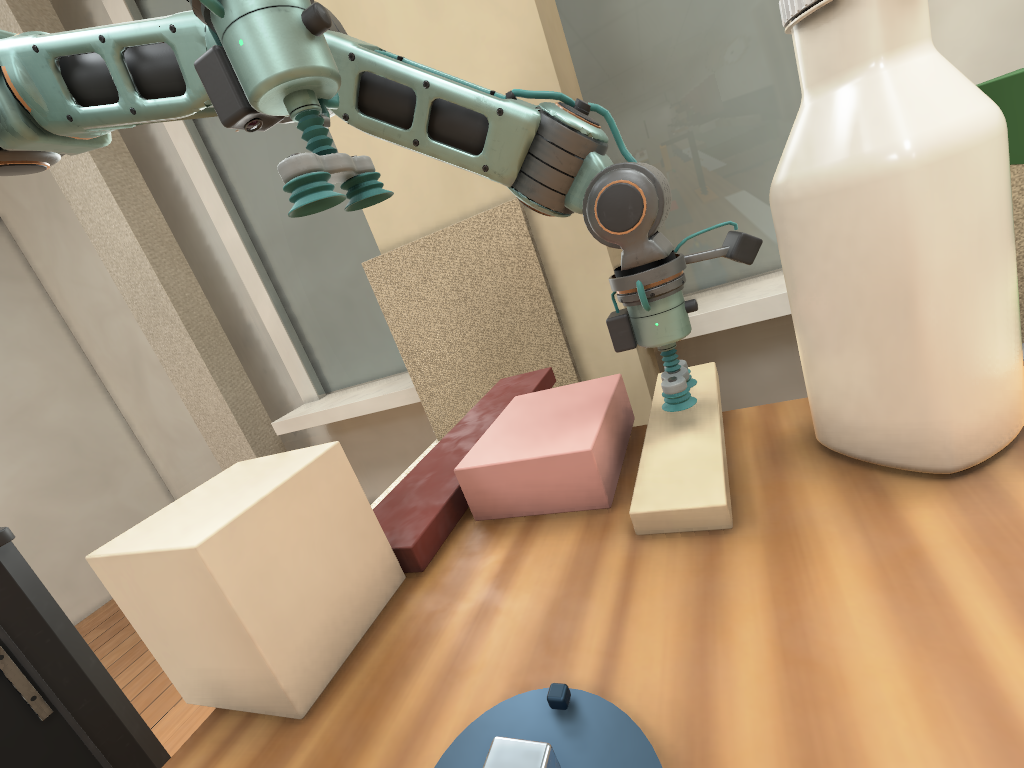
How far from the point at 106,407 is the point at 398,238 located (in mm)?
2558

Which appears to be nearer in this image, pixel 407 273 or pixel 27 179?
pixel 407 273

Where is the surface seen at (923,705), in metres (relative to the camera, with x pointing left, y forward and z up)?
(-0.174, 0.204, -0.136)

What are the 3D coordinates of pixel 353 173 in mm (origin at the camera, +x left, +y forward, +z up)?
(94, 286, 125)

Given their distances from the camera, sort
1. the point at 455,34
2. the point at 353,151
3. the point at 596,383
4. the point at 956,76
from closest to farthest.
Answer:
the point at 956,76, the point at 596,383, the point at 455,34, the point at 353,151

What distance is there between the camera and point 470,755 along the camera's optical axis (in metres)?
0.233

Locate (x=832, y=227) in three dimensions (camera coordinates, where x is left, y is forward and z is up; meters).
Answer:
(-0.202, 0.304, 0.099)

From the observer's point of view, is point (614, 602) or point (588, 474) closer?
point (614, 602)

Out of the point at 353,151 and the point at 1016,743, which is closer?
the point at 1016,743

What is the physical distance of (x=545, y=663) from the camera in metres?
0.290

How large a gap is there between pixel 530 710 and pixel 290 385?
91.41 inches

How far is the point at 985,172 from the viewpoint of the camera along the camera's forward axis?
271mm

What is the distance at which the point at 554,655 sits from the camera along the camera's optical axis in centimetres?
29.4

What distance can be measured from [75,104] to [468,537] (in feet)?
1.795

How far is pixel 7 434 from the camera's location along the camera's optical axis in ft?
7.913

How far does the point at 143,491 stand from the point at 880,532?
11.801 ft

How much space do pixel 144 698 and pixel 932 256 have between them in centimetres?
242.4

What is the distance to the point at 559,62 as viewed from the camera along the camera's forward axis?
113.8 centimetres

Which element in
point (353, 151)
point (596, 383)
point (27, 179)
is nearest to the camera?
point (596, 383)

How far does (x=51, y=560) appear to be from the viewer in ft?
8.071

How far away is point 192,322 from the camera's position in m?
1.958

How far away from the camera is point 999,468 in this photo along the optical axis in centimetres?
30.9

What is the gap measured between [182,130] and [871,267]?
237.0cm
